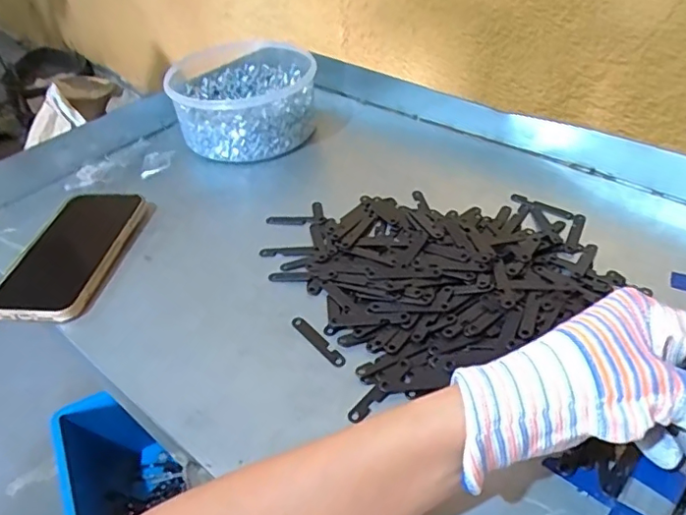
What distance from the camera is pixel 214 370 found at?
35.5 centimetres

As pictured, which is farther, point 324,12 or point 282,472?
point 324,12

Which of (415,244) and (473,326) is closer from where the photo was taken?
(473,326)

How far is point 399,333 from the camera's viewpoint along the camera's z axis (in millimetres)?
360

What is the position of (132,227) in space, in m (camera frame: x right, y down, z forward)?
(-0.178, -0.025, 0.476)

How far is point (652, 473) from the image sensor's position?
256 millimetres

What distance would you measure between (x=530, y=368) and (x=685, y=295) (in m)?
0.216

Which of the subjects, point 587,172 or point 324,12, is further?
point 324,12

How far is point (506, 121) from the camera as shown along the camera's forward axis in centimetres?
52.7

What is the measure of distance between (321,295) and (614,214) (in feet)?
0.805

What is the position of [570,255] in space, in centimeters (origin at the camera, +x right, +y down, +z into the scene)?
(16.7, -0.2, 41.6)

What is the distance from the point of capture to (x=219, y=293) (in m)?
0.413

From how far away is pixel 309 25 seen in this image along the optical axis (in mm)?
1662

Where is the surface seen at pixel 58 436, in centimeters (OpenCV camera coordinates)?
(-57.5, 36.2, 114.1)

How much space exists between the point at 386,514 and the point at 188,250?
0.282 meters

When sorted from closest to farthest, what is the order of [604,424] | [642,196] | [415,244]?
[604,424], [415,244], [642,196]

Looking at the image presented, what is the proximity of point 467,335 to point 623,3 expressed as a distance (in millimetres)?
1002

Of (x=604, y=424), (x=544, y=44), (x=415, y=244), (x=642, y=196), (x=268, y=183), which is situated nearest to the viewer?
(x=604, y=424)

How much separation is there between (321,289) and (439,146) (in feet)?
0.745

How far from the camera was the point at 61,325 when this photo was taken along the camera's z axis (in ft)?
1.305

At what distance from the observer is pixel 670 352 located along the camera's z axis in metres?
0.245

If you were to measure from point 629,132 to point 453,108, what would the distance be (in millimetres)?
814

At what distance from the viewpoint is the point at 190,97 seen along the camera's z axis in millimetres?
574
